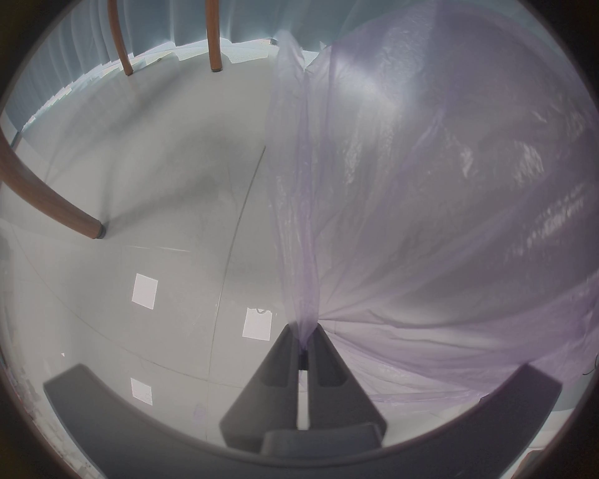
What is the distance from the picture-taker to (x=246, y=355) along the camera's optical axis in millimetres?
172

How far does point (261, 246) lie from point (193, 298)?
4.31 inches

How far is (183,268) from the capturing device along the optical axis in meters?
0.174

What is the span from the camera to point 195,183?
197 mm

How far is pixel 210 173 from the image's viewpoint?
204 millimetres

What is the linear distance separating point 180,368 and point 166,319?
69mm

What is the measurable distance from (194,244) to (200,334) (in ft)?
0.374

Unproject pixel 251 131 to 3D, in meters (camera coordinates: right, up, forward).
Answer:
(-0.079, 0.183, 0.234)

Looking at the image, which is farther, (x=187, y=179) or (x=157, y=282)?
(x=187, y=179)

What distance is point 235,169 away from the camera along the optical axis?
21.5 cm

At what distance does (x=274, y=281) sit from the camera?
20.0cm

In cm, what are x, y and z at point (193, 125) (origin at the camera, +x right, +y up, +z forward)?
(-18.1, 19.7, 21.1)

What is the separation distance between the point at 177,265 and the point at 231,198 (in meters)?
0.112

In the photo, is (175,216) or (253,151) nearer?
(175,216)

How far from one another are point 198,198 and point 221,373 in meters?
0.234

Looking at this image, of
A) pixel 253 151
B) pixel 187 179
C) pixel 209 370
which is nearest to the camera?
pixel 209 370

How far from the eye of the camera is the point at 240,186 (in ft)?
0.695

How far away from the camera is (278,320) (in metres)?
0.191

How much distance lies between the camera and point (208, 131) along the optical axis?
0.708 ft

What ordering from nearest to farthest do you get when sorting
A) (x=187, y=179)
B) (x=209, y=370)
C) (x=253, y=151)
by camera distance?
(x=209, y=370) → (x=187, y=179) → (x=253, y=151)

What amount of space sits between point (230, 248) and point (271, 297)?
80 millimetres

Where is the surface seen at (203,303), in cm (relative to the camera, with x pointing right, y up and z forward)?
(-11.7, -7.7, 17.3)

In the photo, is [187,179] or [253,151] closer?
[187,179]
